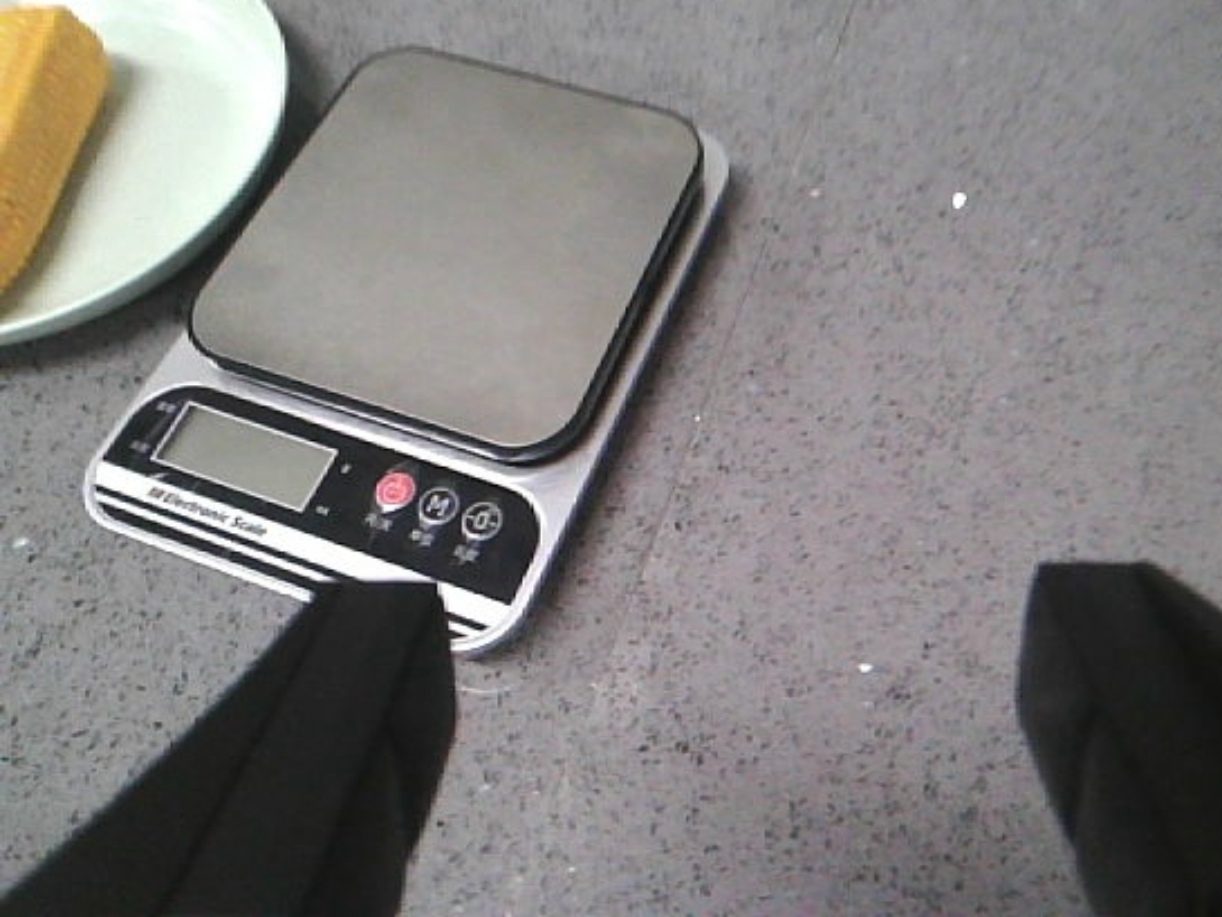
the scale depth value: 33.9 centimeters
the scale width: 14.2 centimeters
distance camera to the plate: 43.0 centimeters
